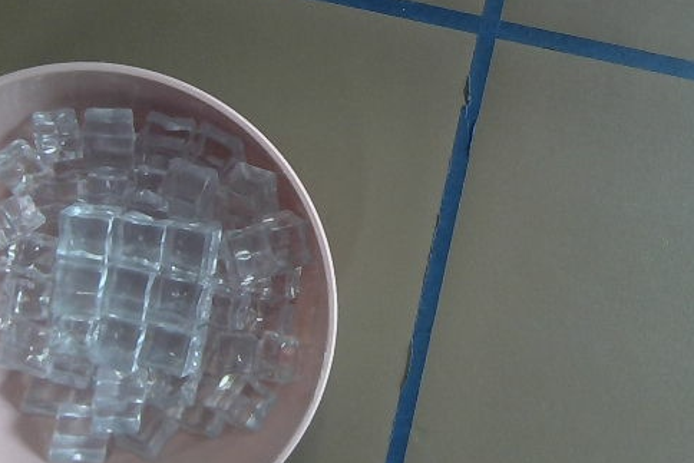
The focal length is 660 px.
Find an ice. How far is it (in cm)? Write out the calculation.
Position in the image: (55, 132)
Edges: (54, 111), (60, 159)
Apparent size = sqrt((60 - 54)**2 + (159 - 111)**2) = 48 px
True size ~ 2.3 cm
Distance = focal length * true size / apparent size = 660 * 2.3 / 48 = 31.6 cm
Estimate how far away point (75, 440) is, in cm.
31.5
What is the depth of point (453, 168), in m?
0.367
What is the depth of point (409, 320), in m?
0.370
